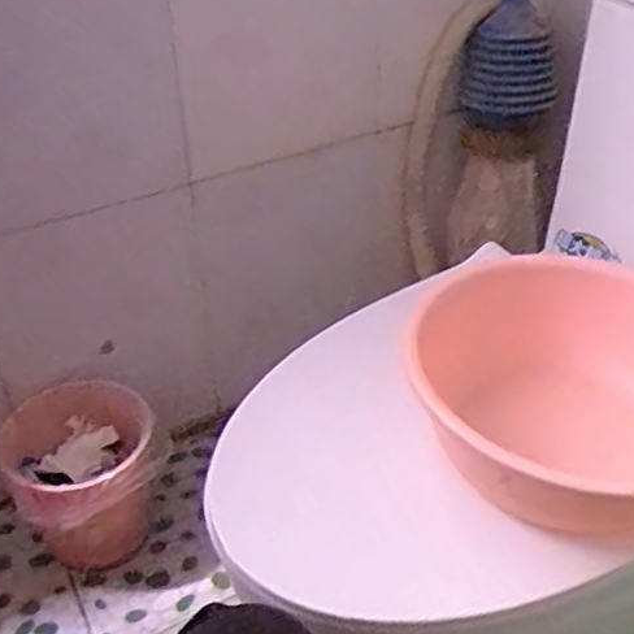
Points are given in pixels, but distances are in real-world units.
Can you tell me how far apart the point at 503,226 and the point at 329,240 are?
282 millimetres

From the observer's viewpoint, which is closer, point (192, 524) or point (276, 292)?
point (192, 524)

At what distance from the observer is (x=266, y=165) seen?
1.16 metres

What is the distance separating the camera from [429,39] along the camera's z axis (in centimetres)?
113.1

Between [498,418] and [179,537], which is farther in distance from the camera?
[179,537]

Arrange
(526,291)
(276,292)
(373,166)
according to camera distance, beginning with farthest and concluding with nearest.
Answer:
1. (276,292)
2. (373,166)
3. (526,291)

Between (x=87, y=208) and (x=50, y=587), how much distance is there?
1.787 ft

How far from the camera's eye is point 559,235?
0.93 m

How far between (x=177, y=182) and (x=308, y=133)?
0.677 feet

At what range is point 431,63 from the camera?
1.14 metres

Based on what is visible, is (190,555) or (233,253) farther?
(233,253)

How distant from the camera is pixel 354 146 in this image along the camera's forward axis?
1188 millimetres

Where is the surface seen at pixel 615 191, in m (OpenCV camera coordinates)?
(0.321, -0.135, 0.845)

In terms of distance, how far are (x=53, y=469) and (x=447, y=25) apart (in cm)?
83.9

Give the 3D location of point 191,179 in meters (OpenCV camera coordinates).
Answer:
(-0.182, -0.199, 1.127)

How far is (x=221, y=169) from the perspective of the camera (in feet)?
3.69

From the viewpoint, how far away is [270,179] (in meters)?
1.18

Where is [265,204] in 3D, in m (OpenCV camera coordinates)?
(-0.080, -0.175, 1.212)

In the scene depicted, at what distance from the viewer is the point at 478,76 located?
114.2cm

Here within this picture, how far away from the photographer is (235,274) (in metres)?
1.34

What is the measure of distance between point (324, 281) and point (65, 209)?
47.1 cm

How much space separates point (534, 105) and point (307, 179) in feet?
1.18

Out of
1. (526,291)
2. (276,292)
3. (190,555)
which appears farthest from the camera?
(276,292)
